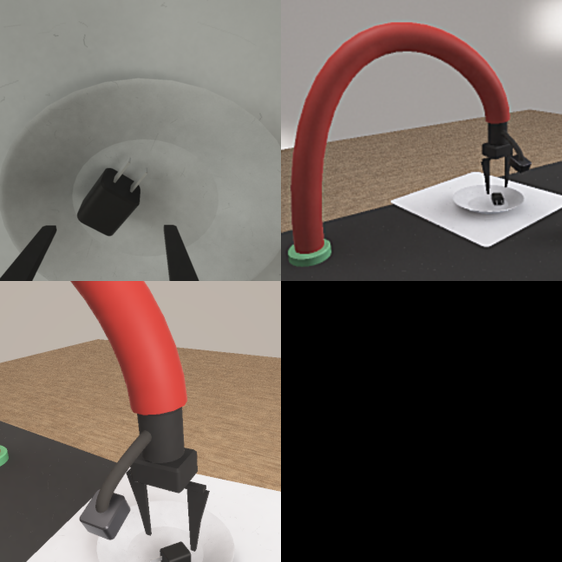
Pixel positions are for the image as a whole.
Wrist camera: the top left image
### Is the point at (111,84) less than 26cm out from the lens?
yes

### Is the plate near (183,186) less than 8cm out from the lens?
no

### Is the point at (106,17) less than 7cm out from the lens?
no

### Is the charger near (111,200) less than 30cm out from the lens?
yes

